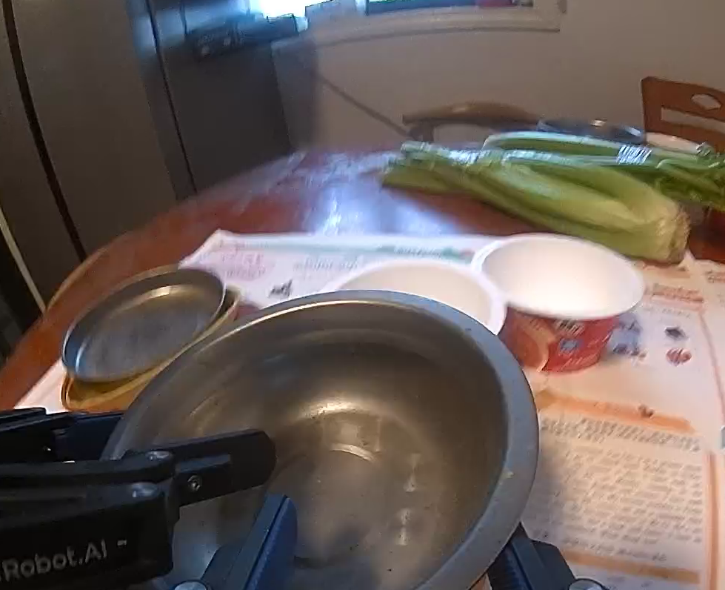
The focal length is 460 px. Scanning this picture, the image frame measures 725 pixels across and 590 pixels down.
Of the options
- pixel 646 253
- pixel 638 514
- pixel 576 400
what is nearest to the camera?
pixel 638 514

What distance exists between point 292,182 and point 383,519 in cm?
64.5

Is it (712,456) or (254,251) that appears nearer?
(712,456)

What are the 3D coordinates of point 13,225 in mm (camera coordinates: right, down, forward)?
(-1275, -331, 1307)

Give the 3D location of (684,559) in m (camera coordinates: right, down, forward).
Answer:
(0.147, 0.112, 0.141)

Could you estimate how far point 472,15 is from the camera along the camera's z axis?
3.969 ft

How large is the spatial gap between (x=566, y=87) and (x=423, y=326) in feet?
4.638

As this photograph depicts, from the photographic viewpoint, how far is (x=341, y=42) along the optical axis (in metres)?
1.364

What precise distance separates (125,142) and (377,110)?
823 mm

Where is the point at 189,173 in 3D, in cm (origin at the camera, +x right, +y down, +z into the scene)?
(-44.0, -32.6, 109.0)

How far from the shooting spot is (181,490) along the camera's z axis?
0.369ft

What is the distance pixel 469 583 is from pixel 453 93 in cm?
149.9

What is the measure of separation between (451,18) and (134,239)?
115.8cm

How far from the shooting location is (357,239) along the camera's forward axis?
1.539 ft

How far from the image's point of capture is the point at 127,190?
1075 millimetres

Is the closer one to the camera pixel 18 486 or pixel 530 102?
pixel 18 486

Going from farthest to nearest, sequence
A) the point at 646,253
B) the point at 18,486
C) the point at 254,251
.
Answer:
1. the point at 254,251
2. the point at 646,253
3. the point at 18,486

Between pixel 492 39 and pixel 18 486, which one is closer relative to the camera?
pixel 18 486

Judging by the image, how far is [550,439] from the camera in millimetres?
217

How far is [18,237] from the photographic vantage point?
1.334 metres

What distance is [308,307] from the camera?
182 millimetres

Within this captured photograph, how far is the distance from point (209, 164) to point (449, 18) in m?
0.848

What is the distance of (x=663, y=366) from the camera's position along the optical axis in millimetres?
246
